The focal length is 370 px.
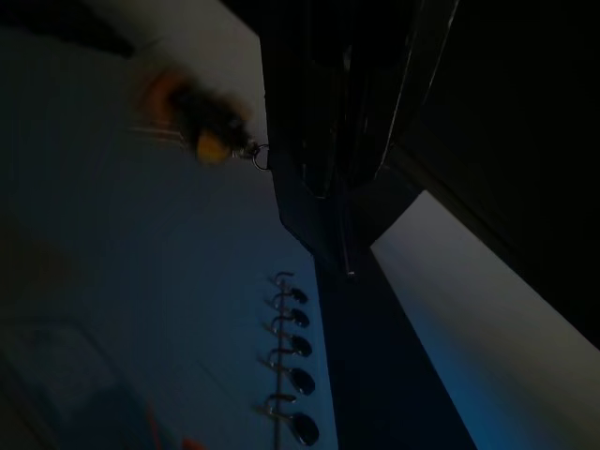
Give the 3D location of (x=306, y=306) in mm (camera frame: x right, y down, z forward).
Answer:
(6, 77, 386)

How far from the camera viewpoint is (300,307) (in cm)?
37.4

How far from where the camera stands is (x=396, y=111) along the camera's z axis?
0.069 meters

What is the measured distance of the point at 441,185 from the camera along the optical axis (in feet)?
3.063

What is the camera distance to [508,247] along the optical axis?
3.125 feet

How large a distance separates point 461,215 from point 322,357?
74.8cm

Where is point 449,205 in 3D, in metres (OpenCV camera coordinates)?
(0.380, -0.066, 0.946)

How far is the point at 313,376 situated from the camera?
297mm

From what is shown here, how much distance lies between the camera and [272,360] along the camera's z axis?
0.902 feet

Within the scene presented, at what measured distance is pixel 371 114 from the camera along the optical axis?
0.069 meters

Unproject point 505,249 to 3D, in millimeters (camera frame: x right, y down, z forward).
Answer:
(530, 47, 955)

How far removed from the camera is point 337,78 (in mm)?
66

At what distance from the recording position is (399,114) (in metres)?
0.070
